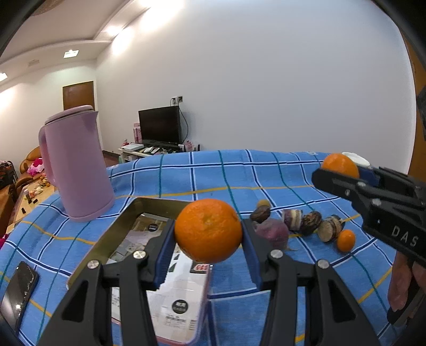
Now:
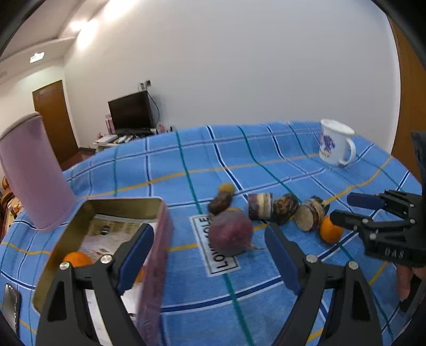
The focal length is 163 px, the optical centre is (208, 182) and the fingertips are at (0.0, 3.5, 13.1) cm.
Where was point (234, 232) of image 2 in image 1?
[277, 234]
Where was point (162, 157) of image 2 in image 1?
[206, 171]
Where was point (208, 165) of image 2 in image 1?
[246, 184]
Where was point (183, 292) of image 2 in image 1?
[230, 282]
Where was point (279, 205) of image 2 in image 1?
[307, 218]
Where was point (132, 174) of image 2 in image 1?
[177, 183]
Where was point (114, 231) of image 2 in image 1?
[161, 229]
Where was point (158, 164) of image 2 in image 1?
[202, 177]
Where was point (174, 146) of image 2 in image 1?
[217, 163]
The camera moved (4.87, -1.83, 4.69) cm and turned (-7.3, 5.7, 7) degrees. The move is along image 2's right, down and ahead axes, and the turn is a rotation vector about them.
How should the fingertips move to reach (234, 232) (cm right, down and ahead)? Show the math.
Match in image 1: (277, 234)
Lens distortion: too large to triangulate
Estimated depth ≈ 15.4 cm
Right of the camera ≈ 2.5 cm
Down from the camera ≈ 5.0 cm
From the fingertips = (right, down, depth) - fingertips = (2.5, 5.0, 15.4) - (0.0, 3.5, 13.1) = (2.5, 1.5, 2.3) cm
Is that point where the fingertips would close? no
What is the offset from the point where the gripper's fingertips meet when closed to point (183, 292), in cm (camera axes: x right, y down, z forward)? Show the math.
Match in image 1: (230, 282)
Lens distortion: too large to triangulate
Estimated depth ≈ 14.0 cm
Right of the camera ≈ -2.6 cm
Down from the camera ≈ 11.4 cm
From the fingertips = (right, down, depth) - fingertips = (-2.6, 11.4, 14.0) - (0.0, 3.5, 13.1) = (-2.6, 7.9, 0.9) cm
Is that point where the fingertips would close? no
